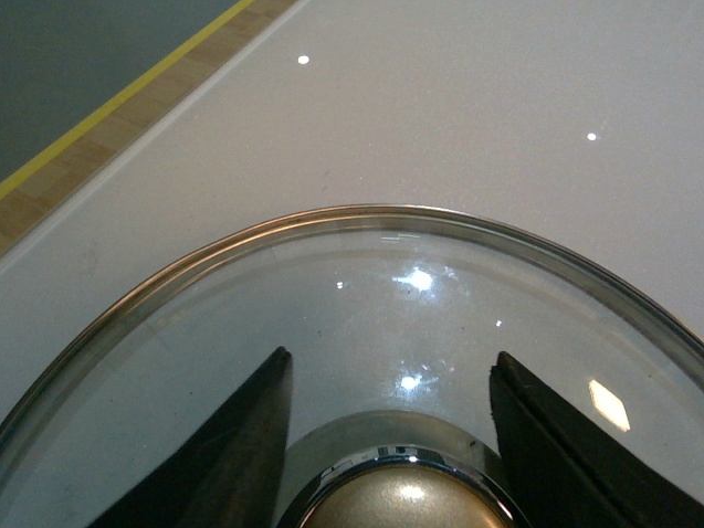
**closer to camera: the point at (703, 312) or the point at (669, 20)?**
point at (703, 312)

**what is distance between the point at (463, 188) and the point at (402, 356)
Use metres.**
0.079

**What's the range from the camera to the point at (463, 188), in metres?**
0.194

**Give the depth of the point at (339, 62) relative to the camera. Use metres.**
0.254

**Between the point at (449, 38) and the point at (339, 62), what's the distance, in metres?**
0.071

